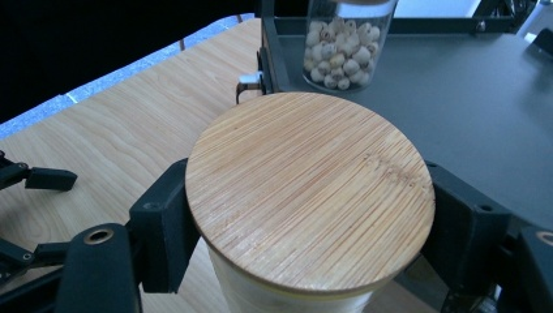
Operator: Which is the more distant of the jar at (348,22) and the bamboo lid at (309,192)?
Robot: the jar
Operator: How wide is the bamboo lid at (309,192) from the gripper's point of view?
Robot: roughly 5.4 centimeters
